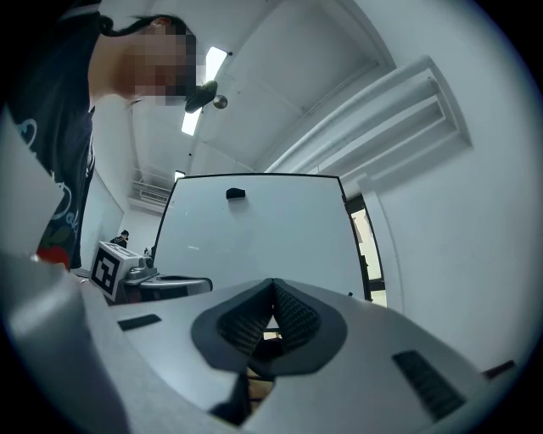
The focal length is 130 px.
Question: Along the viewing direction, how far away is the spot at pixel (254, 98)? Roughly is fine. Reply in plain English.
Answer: 1.5 m.

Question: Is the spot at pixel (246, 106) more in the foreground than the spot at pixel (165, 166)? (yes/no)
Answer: Yes

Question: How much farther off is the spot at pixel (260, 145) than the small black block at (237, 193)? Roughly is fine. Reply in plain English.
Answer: Roughly 1.5 m farther from the camera.

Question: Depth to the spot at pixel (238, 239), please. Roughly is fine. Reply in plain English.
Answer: About 0.7 m.

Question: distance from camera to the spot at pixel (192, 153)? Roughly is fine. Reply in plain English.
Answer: 2.3 m or so.

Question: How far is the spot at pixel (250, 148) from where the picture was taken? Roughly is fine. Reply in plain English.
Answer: 2.3 m from the camera.

